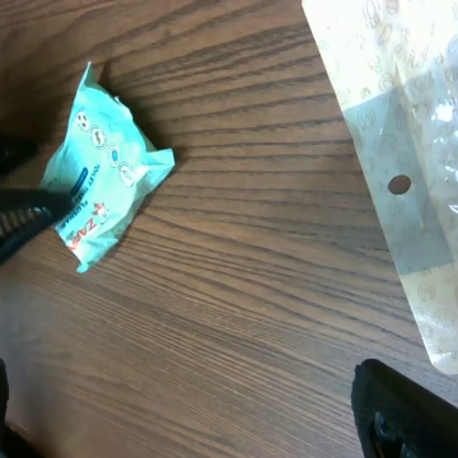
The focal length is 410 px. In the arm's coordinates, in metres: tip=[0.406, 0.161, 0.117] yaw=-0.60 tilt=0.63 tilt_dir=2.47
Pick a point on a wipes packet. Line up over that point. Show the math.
Wipes packet: pixel (108, 167)
Going straight down, the gripper lands at: (350, 222)
Offset right in the image ≈ -0.134 m
Offset up in the image ≈ 0.009 m
Image right, in the arm's axes = (cos(yaw), sin(yaw)) = (cos(-0.60), sin(-0.60)) = (0.825, -0.565)
Image up, in the arm's axes = (-sin(yaw), cos(yaw)) = (0.565, 0.825)
Move = offset right · image right + offset up · image up = -0.134 · (0.825, -0.565) + 0.009 · (0.565, 0.825) = (-0.105, 0.083) m
Goal = tip + move = (0.406, 0.161) + (-0.105, 0.083) = (0.301, 0.244) m
Distance to move = √((-0.105)² + 0.083²) = 0.134 m
Already lined up (within 0.02 m)? 0.134 ≥ 0.02, so no
